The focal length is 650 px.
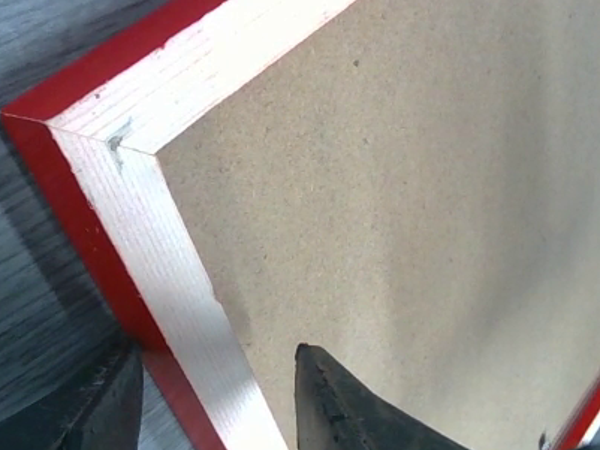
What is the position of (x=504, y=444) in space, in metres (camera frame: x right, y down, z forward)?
(0.100, 0.109, 0.323)

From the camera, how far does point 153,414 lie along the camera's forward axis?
0.155 metres

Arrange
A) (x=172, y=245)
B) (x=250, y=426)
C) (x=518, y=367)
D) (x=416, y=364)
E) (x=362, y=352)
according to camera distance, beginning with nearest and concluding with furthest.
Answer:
(x=172, y=245), (x=250, y=426), (x=362, y=352), (x=416, y=364), (x=518, y=367)

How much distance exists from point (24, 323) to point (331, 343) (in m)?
0.096

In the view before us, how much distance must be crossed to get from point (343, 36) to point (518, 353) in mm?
198

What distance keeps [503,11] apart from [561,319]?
0.178m

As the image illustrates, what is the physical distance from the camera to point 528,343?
1.035 ft

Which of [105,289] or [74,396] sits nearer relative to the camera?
[74,396]

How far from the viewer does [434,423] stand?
10.13 inches

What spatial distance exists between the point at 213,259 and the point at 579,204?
9.06 inches

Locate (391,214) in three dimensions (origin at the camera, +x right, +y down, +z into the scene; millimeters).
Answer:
(27, -3, 202)

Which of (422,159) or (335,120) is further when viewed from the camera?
(422,159)

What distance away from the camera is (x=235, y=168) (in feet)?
0.488

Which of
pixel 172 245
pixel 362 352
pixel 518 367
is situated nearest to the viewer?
pixel 172 245

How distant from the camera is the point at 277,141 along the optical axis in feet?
0.516

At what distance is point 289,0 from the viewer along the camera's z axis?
5.59 inches

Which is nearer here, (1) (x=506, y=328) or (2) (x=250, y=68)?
(2) (x=250, y=68)

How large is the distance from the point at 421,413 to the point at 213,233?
0.138m

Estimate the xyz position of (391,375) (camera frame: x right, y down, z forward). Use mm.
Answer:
(31, 52, 224)

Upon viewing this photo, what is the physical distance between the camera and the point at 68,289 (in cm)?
13.0

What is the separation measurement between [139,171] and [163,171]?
15 mm

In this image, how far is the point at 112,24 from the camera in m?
0.126

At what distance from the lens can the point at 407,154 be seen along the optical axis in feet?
0.662
